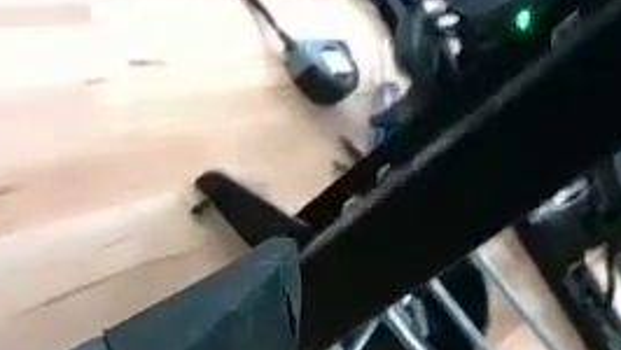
How far off is pixel x=250, y=288 from whoever took this picture? Round it.
Answer: 4 in
Depth-wise, which is further back, pixel x=61, y=166 or pixel x=470, y=5?
Answer: pixel x=470, y=5
Calculate the distance from pixel x=451, y=183 to pixel x=250, y=222. Round it.
Answer: 16 in
Looking at this photo, what's the depth of pixel x=250, y=222? Round it.
Answer: 21 in
Report the depth value at pixel x=561, y=206. Round it.
Answer: 31 in
what depth is pixel x=451, y=183 at
Round it.
Answer: 5 in
Checking: how far is pixel x=208, y=131 from my camera right now? Round it.
Answer: 23 in
Distance, pixel x=561, y=206 to pixel x=208, y=131? Round it.
Answer: 16 in
